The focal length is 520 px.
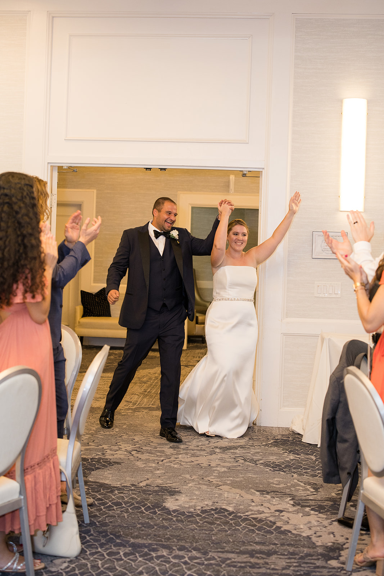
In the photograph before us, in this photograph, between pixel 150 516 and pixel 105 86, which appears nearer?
pixel 150 516

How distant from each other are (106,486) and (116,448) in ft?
2.28

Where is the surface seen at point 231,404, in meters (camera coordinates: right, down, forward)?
(0.32, 0.94, 4.22)

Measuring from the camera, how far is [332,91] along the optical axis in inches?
177

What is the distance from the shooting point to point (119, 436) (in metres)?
4.05

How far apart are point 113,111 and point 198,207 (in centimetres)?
513

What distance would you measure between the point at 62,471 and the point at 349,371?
1290 mm

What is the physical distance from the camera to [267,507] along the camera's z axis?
9.42 feet

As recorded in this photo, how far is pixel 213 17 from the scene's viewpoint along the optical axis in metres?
4.48

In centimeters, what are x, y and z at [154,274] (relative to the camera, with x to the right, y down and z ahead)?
(-30, -11, 420)

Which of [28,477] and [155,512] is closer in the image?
[28,477]

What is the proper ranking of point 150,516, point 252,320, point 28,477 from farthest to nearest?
point 252,320
point 150,516
point 28,477

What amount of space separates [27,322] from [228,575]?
1355mm

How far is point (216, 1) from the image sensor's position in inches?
177

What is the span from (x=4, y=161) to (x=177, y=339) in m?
2.23

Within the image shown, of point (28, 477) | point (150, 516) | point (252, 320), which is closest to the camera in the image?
point (28, 477)

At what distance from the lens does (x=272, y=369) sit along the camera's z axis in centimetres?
455

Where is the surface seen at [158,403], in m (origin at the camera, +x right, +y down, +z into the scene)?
(-0.34, 1.15, 5.18)

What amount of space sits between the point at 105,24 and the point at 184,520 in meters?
4.00

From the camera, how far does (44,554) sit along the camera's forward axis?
2344 mm

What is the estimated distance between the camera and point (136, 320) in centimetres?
412

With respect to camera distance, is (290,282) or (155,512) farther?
(290,282)

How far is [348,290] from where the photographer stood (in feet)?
14.8
